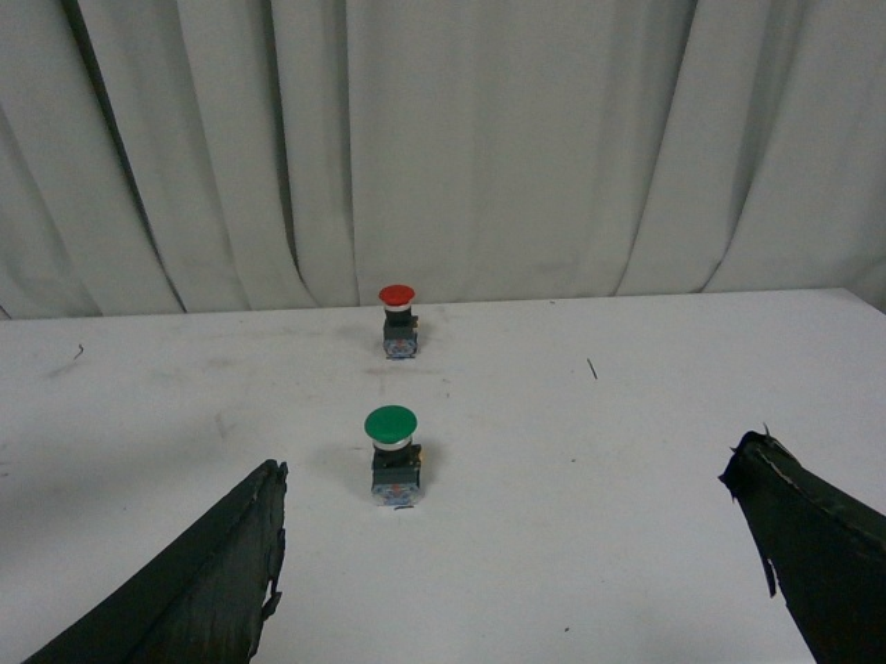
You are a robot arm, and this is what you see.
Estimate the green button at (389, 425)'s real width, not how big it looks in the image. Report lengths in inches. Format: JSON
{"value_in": 1.5}
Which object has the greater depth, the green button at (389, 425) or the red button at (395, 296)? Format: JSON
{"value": "red button"}
